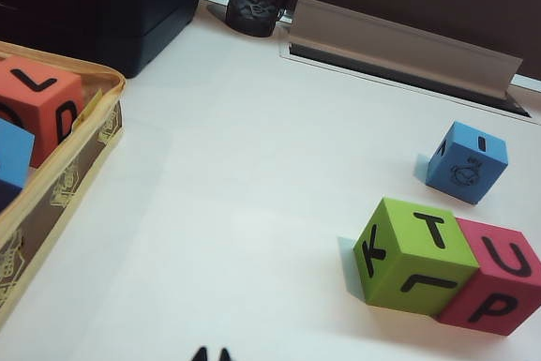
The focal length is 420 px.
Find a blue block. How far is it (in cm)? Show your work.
Pixel: (469, 160)
Endpoints: (454, 196), (482, 131)
Size in pixels = sqrt((482 - 454)**2 + (196 - 131)**2) = 71 px
Actual size ~ 6.8 cm
Depth = focal length * actual size / size in pixels = 420 * 6.8 / 71 = 40.2 cm
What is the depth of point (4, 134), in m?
0.234
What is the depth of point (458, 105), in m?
0.599
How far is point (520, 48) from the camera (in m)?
0.691
